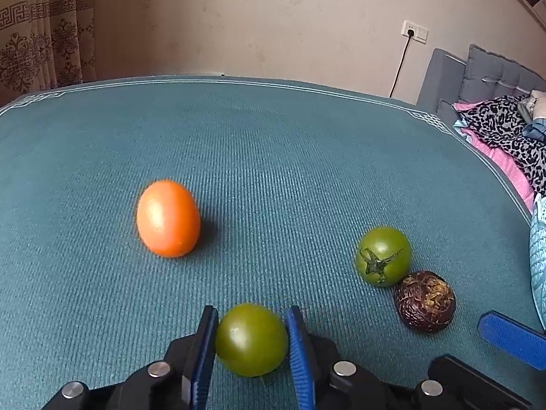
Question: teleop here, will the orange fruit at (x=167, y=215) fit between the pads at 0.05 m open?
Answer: Yep.

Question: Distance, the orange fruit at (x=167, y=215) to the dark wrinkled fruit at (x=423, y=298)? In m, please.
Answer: 0.142 m.

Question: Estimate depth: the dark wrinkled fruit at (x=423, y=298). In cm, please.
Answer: 13.5 cm.

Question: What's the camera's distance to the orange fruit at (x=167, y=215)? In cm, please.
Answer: 14.0 cm.

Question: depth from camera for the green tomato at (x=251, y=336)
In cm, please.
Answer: 10.3 cm.

